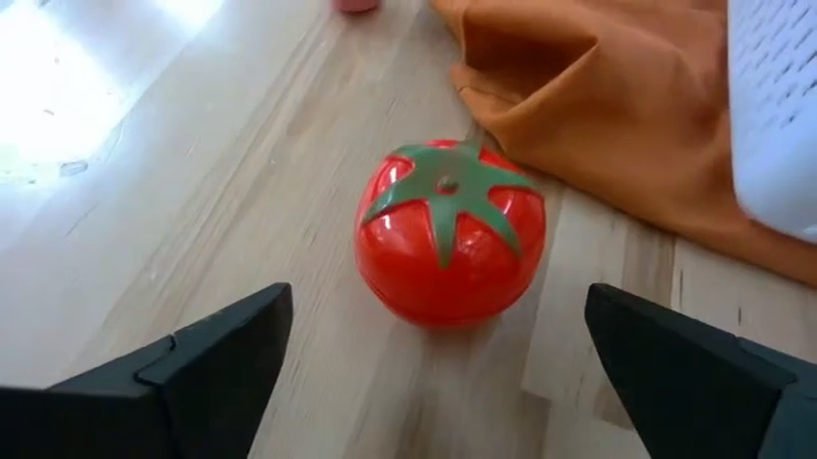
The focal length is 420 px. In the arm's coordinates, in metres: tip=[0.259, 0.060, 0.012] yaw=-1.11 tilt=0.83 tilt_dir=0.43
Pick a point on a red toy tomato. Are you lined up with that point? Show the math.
Red toy tomato: pixel (449, 230)
Where the gripper would land if lowered straight down: (449, 305)
Error right in the image ≈ -0.001 m
Error up in the image ≈ 0.013 m
Image right, in the arm's axes = (cos(yaw), sin(yaw)) = (cos(-1.11), sin(-1.11)) = (0.445, -0.896)
Image up, in the arm's axes = (-sin(yaw), cos(yaw)) = (0.896, 0.445)
Move = error right · image right + error up · image up = -0.001 · (0.445, -0.896) + 0.013 · (0.896, 0.445) = (0.011, 0.007) m
Target = tip + move = (0.259, 0.060) + (0.011, 0.007) = (0.270, 0.067) m
Length of the move = √(0.011² + 0.007²) = 0.013 m
Lined up (within 0.02 m)? 0.013 < 0.02, so yes
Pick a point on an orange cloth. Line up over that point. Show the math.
Orange cloth: pixel (589, 77)
Where the gripper would land if lowered straight down: (449, 305)
Error right in the image ≈ 0.048 m
Error up in the image ≈ 0.077 m
Image right, in the arm's axes = (cos(yaw), sin(yaw)) = (cos(-1.11), sin(-1.11)) = (0.445, -0.896)
Image up, in the arm's axes = (-sin(yaw), cos(yaw)) = (0.896, 0.445)
Move = error right · image right + error up · image up = 0.048 · (0.445, -0.896) + 0.077 · (0.896, 0.445) = (0.090, -0.009) m
Target = tip + move = (0.259, 0.060) + (0.090, -0.009) = (0.349, 0.051) m
Length of the move = √(0.090² + (-0.009)²) = 0.090 m
Lined up already (within 0.02 m)? 0.090 ≥ 0.02, so no
